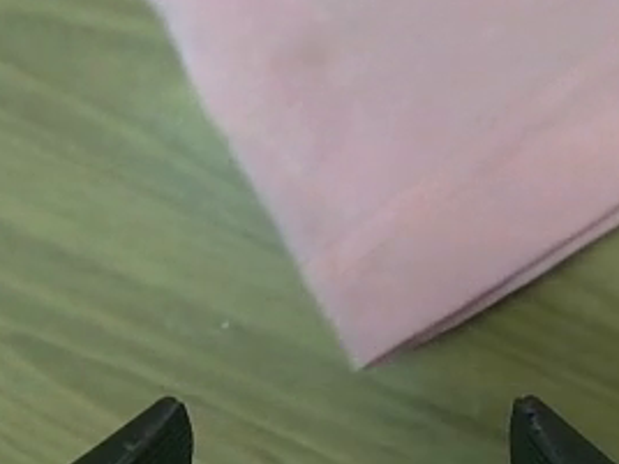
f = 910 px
- Find the distance between the spot at pixel (109,365) and the camera. (Unit: cm) Digits only.
= 21.9
- Find the distance between the spot at pixel (391,425) and the spot at pixel (511,128). (Unit: cm) Digits only.
= 6.7
- From where this photo was taken, how far away is the spot at pixel (123,151), in cm? Digits only.
= 20.4
